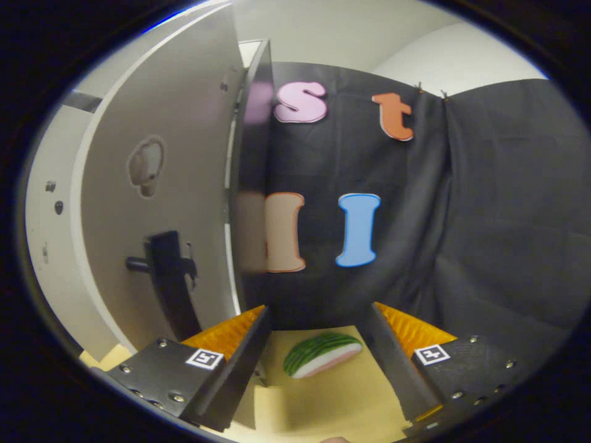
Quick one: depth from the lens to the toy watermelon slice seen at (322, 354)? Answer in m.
0.484m.
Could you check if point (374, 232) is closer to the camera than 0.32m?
No.
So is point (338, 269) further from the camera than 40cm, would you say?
Yes.
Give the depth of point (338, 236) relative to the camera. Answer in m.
0.719m.
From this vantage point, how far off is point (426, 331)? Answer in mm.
80mm.
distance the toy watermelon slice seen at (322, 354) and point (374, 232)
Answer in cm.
54.3cm.
